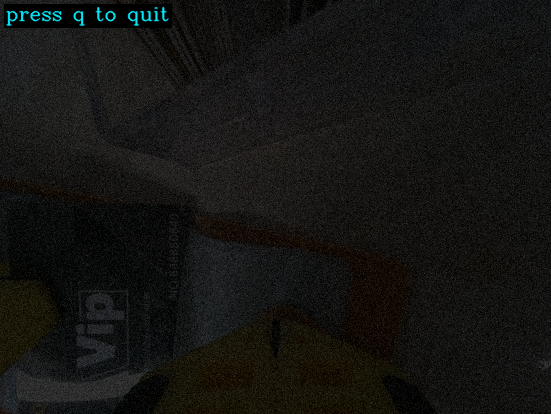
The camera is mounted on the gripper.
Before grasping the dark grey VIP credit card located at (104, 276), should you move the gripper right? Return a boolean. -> False
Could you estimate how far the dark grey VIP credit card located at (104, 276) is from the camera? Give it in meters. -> 0.105 m or so.
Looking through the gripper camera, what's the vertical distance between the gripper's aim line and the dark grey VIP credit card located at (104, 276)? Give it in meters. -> That's 0.008 m up, gripper frame.
